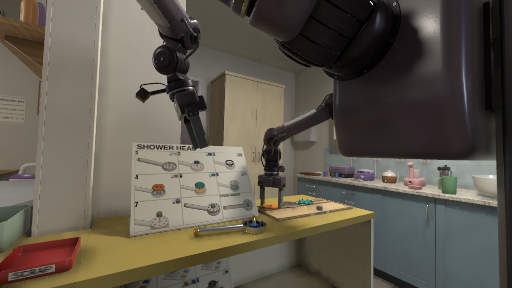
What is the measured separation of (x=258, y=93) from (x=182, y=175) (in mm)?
2138

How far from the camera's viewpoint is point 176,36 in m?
0.472

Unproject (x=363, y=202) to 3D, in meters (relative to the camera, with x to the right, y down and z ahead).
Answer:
(1.024, 0.557, 2.055)

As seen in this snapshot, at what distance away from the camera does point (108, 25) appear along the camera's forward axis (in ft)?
2.596

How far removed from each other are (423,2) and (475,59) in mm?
89

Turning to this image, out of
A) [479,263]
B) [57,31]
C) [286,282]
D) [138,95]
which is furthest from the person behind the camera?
[479,263]

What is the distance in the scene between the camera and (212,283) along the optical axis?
0.832m

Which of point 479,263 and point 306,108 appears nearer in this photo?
point 479,263

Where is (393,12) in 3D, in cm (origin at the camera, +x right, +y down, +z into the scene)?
(17.6, -16.9, 27.7)

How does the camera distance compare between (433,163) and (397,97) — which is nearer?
(397,97)

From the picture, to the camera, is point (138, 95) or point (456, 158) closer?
point (456, 158)

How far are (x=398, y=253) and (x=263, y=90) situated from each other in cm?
217.0

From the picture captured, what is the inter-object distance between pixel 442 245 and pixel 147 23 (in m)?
2.251

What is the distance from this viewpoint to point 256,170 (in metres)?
2.694

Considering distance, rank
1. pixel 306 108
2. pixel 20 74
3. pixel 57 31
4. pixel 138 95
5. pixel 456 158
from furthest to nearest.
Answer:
pixel 306 108, pixel 20 74, pixel 57 31, pixel 138 95, pixel 456 158

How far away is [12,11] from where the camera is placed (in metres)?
1.896

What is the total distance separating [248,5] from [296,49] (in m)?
0.073

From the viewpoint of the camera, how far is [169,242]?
1.861 ft

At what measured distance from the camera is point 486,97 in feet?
0.893

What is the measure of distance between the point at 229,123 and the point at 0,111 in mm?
1991

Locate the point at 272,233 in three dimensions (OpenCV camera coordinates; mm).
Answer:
(50, 270, 651)

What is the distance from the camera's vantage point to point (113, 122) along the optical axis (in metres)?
0.794

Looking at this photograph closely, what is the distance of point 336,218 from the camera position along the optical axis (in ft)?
2.697
